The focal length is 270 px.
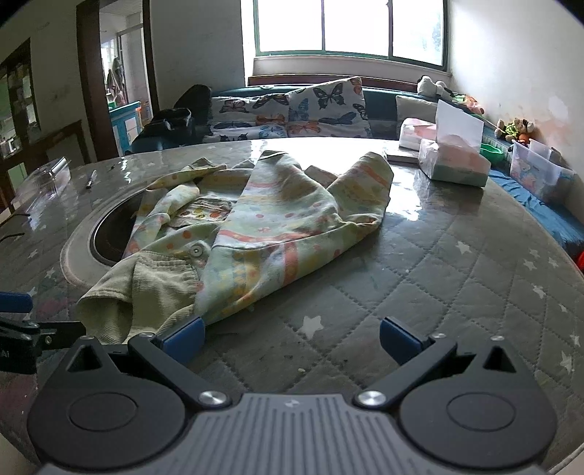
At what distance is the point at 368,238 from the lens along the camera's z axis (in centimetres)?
29.0

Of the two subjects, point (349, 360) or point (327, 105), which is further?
point (327, 105)

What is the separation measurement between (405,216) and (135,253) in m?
0.315

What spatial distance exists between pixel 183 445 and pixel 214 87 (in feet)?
7.666

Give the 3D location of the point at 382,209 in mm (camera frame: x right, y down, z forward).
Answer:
(113, -54, 325)

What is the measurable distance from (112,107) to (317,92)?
115.80 inches

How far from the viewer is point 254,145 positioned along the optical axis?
1.920ft

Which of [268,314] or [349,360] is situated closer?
[349,360]

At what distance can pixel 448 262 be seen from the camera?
0.253 m

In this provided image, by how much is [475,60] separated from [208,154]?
8.982 feet

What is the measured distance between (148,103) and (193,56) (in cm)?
237.5

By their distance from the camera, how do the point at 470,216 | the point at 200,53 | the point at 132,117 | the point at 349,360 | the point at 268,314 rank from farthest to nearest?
the point at 132,117
the point at 200,53
the point at 470,216
the point at 268,314
the point at 349,360

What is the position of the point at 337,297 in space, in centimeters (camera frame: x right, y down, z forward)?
(3.8, 3.8, 22.5)

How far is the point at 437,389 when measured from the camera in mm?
54

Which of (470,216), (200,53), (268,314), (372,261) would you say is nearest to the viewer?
(268,314)

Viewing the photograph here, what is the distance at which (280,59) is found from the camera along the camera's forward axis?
2.178m

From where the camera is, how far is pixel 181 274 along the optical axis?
0.235 metres

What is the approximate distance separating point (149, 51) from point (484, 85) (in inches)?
116.44

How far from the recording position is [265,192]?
362 millimetres

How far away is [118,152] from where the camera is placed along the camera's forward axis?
100.21 inches

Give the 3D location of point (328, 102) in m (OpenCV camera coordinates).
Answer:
(0.262, -1.069, 1.719)

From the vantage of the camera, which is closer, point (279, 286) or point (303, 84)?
point (279, 286)

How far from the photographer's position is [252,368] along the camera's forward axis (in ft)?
0.576
